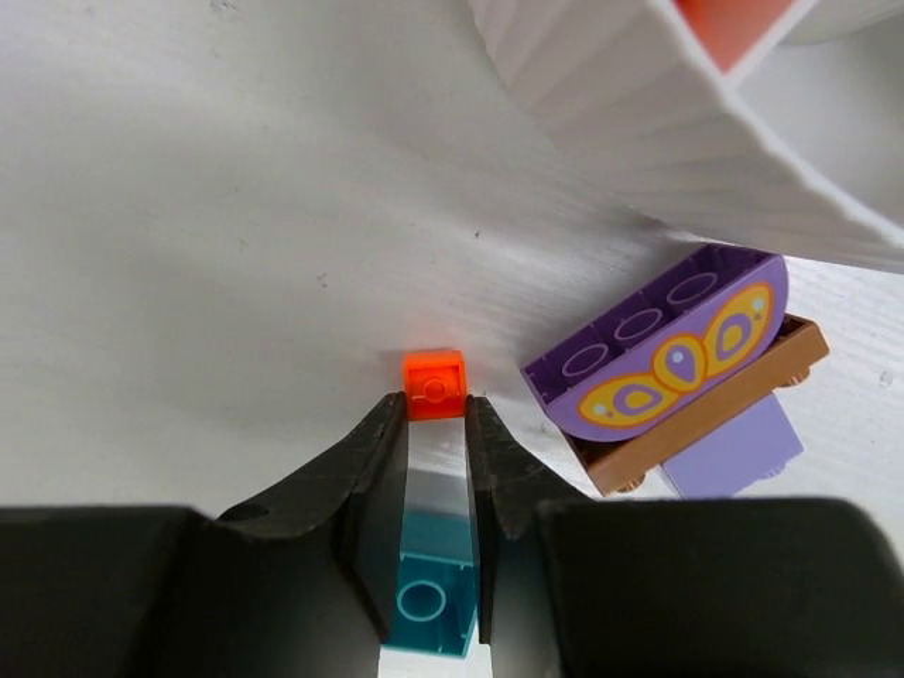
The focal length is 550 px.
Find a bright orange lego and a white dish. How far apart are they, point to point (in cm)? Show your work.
Bright orange lego: at (434, 377), depth ~ 14.9 cm
White dish: at (682, 161), depth ~ 7.0 cm
Gap across the image ~ 4.7 cm
Depth gap = 14.9 - 7.0 = 7.9 cm
Total distance = sqrt(gap across the image**2 + depth gap**2) = sqrt(4.7**2 + 7.9**2) = 9.2 cm
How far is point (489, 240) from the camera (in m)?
0.15
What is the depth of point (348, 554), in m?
0.07
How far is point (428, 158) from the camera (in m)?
0.14
